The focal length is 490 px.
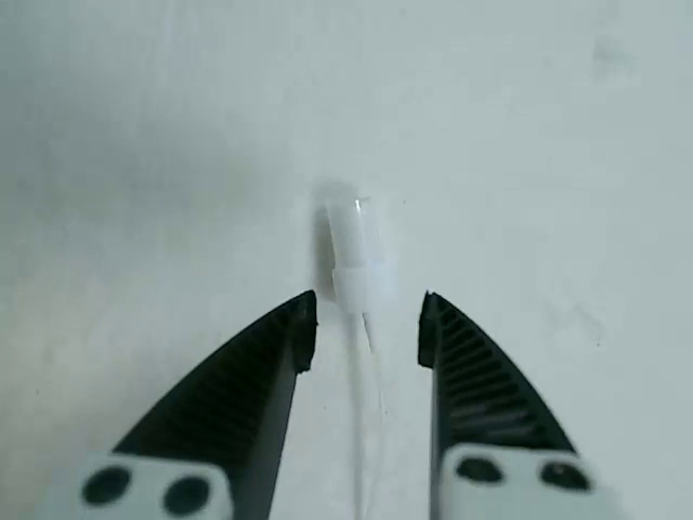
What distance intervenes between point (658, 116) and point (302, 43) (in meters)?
0.167

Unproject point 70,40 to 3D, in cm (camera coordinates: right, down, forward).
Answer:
(-9.6, -7.5, 17.5)

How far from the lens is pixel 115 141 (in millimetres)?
180

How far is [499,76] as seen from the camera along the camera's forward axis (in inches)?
8.29

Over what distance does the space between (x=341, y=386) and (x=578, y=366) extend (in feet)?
0.365

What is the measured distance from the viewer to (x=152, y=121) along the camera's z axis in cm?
18.2

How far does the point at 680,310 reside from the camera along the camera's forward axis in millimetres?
236

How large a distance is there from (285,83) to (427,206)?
0.247ft

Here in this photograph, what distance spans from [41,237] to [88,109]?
0.049 meters

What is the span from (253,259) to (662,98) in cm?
20.0

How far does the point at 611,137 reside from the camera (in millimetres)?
223

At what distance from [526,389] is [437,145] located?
0.129 meters

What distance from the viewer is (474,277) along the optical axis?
21.3cm

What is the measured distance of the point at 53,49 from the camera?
174mm

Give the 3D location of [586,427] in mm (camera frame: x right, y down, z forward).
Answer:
(114, 81, 229)

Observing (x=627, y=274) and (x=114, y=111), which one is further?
(x=627, y=274)

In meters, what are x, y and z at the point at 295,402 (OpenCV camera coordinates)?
(-0.018, 0.061, 0.201)

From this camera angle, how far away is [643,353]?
0.234m

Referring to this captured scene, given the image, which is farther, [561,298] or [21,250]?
[561,298]

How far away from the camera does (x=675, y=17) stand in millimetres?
226
